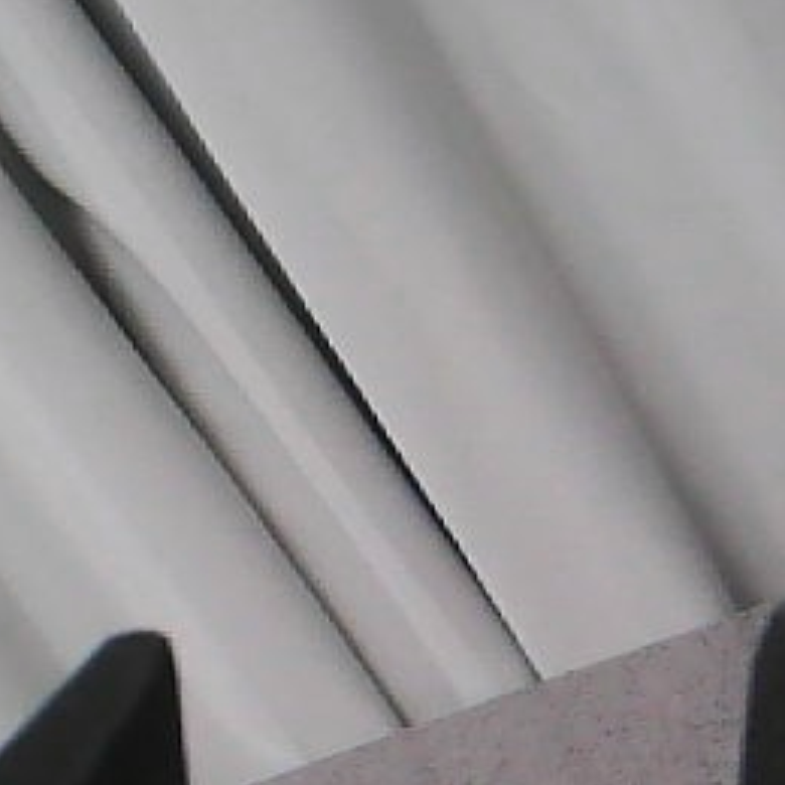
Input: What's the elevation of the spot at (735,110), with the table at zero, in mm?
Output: Around 188 mm
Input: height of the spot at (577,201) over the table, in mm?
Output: Around 179 mm
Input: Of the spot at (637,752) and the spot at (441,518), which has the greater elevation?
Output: The spot at (441,518)
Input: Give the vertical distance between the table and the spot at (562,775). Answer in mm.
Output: Around 0 mm
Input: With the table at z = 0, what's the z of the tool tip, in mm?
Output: Around 237 mm
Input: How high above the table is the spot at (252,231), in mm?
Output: Around 232 mm
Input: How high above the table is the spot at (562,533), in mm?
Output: Around 61 mm
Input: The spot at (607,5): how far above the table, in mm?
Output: Around 243 mm
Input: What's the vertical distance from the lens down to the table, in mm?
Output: Around 290 mm
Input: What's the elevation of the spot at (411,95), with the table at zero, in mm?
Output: Around 250 mm
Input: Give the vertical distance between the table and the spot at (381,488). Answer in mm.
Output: Around 110 mm
